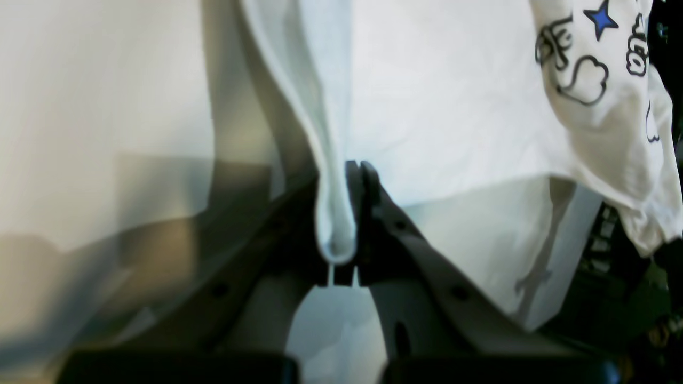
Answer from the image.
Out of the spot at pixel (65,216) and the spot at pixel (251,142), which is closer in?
The spot at pixel (65,216).
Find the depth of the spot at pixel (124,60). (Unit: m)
0.082 metres.
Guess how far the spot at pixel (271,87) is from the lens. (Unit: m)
0.106 metres.
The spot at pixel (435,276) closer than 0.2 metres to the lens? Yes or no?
Yes.
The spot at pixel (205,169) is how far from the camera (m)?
0.103 metres.
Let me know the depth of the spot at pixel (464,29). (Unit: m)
0.148 metres.
